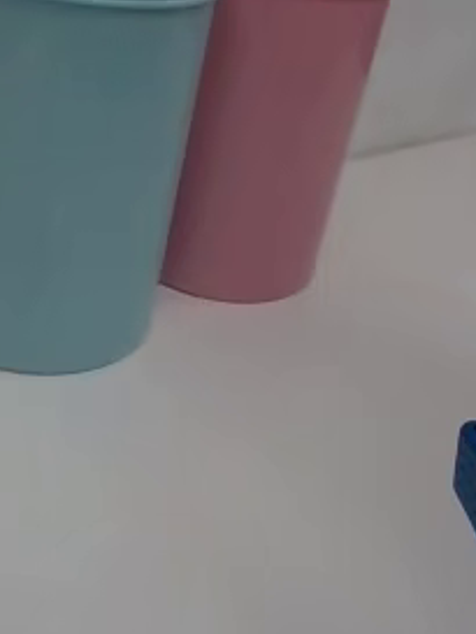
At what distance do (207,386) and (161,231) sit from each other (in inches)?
3.72

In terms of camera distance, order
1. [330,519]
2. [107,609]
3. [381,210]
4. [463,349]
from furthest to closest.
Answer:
[381,210], [463,349], [330,519], [107,609]

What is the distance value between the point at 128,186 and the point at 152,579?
195 millimetres

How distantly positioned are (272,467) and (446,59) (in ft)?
1.928

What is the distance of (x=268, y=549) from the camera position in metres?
0.440

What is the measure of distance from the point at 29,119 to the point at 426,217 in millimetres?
458

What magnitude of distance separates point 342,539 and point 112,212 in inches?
7.78

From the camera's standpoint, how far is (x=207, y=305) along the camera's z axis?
620 millimetres

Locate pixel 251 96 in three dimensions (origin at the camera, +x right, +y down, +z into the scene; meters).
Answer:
(0.009, -0.134, 0.546)

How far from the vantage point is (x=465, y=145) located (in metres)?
0.987

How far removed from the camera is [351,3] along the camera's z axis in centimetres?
52.8

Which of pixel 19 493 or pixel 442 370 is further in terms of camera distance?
pixel 442 370

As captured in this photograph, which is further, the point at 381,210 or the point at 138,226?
the point at 381,210

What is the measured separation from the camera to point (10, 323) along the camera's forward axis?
0.500 meters

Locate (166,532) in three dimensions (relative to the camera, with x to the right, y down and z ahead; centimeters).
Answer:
(-3.4, 9.8, 43.5)

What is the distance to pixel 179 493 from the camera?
45.9cm

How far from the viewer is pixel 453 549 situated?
0.467 meters

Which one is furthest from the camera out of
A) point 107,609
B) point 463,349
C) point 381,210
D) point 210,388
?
point 381,210

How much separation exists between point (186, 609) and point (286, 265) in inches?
11.19

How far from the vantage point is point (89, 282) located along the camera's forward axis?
498 mm

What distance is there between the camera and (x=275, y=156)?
57.2 centimetres

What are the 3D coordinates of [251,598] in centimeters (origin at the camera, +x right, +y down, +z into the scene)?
(0.5, 11.9, 41.3)

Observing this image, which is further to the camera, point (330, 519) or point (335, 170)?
point (335, 170)
